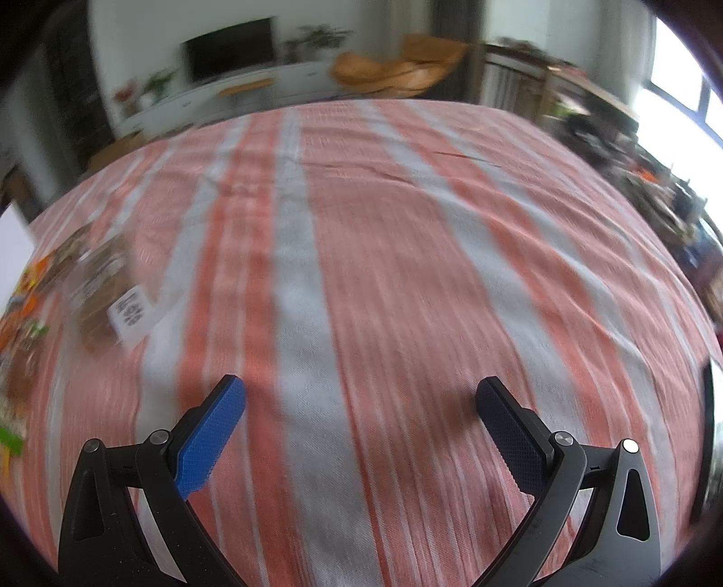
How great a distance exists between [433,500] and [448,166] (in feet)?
0.796

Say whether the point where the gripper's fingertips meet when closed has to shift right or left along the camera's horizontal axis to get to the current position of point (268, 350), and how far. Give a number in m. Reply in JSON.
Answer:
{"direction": "left", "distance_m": 0.042}

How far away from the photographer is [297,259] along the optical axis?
0.502ft

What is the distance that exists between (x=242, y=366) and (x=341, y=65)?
1.923 metres

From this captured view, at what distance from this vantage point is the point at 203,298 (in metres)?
0.139

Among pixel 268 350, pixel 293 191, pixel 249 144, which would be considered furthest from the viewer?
pixel 249 144

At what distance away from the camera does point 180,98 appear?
161.4cm

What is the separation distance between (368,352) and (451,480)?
6.5cm

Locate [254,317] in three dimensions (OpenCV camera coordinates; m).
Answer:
(-0.051, 0.008, 0.131)

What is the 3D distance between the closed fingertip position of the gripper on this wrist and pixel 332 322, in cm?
2.9

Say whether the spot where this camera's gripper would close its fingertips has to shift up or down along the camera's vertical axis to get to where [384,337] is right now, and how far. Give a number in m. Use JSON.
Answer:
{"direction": "up", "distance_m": 0.020}

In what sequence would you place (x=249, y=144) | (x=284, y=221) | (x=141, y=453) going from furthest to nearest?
(x=249, y=144) > (x=284, y=221) > (x=141, y=453)

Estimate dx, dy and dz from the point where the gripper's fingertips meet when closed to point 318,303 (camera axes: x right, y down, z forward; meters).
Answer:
(-0.020, -0.035, 0.006)

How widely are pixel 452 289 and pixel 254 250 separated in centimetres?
11.6

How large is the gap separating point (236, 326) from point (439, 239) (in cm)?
12.4

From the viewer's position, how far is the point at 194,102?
169.0 centimetres

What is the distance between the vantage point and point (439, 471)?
89mm

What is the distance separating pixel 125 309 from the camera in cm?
13.4

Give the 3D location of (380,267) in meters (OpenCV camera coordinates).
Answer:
(0.012, -0.018, 0.149)

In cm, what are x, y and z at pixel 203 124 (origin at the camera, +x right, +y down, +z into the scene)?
(-139.6, -158.6, 186.7)

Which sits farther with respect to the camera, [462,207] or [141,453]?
[462,207]

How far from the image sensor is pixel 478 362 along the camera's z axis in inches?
4.53

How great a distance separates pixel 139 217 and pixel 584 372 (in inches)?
13.95

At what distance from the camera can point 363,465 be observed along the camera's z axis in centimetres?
9.2

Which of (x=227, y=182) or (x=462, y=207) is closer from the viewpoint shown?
(x=462, y=207)

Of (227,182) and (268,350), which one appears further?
(227,182)

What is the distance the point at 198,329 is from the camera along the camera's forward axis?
0.416ft
